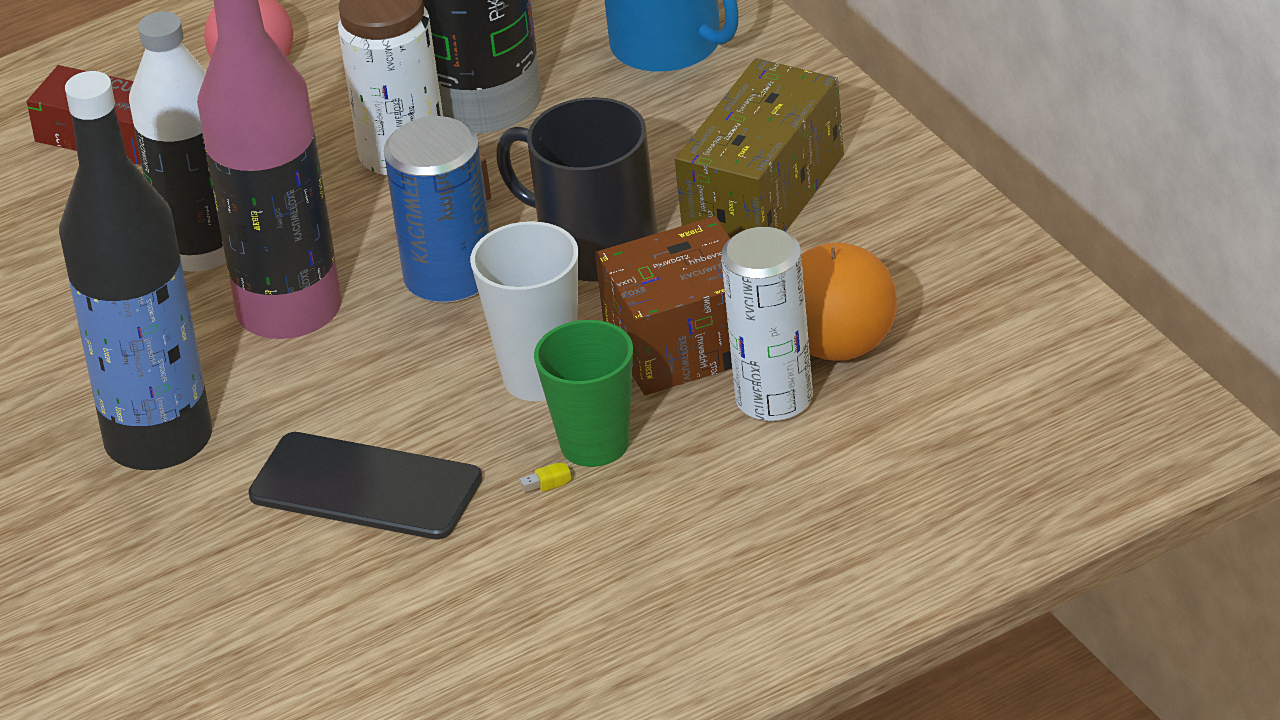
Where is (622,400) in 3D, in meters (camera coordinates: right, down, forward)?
(-0.012, 0.027, 3.271)

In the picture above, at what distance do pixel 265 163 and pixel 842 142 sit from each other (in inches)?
17.61

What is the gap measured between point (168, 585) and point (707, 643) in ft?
1.21

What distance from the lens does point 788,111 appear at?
11.379 ft

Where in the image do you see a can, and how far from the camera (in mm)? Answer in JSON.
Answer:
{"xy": [437, 205], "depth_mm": 3389}

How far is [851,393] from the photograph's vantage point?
10.949ft

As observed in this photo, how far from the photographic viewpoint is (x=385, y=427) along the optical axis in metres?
3.35

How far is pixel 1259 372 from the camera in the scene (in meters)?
3.65

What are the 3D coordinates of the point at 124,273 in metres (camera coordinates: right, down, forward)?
(-0.341, -0.057, 3.230)

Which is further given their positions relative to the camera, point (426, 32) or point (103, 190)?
point (426, 32)

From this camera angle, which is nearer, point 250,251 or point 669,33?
point 250,251

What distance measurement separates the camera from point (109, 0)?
497.4 centimetres

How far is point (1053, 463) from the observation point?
3.26 m

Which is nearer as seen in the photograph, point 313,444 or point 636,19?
point 313,444

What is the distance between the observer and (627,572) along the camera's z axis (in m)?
3.22

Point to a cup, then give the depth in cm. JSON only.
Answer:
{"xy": [588, 389], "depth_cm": 324.6}

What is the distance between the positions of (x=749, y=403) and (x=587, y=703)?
0.943 feet

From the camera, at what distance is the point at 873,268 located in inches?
131.10

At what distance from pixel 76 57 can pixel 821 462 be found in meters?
0.76
